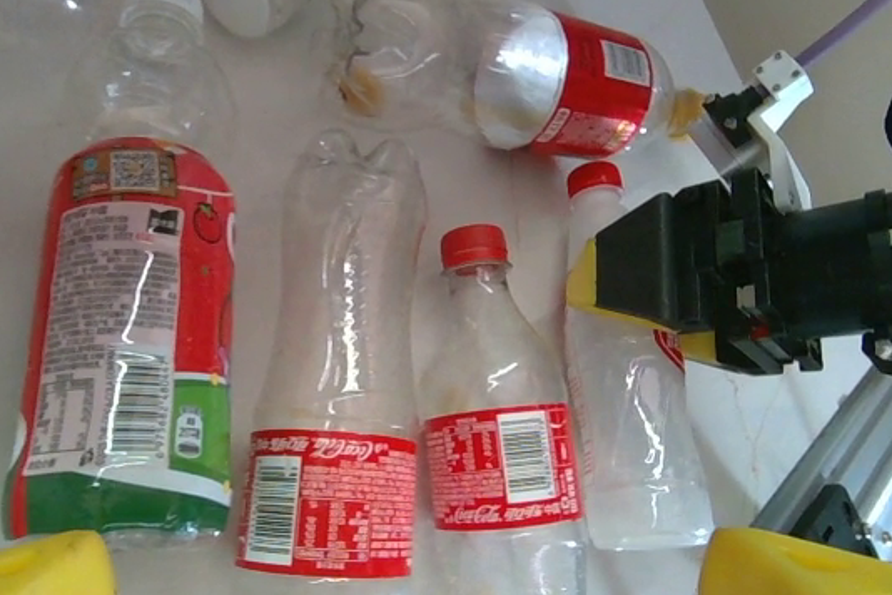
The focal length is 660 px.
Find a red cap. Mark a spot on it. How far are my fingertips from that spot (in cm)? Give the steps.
Where the fingertips would meet: pixel (406, 564), depth ≈ 9.4 cm
Red cap: pixel (473, 244), depth ≈ 28.7 cm
Ahead = object depth − fingertip depth = 28.7 − 9.4 = 19.3 cm
Right of the fingertips ≈ 3.3 cm
Down from the fingertips ≈ -6.8 cm
Straight-line distance = √(ahead² + right² + down²) = √(19.3² + 3.3² + (-6.8)²) = 20.7 cm
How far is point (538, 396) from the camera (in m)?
0.262
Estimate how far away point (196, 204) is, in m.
0.207
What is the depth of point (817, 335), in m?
0.265
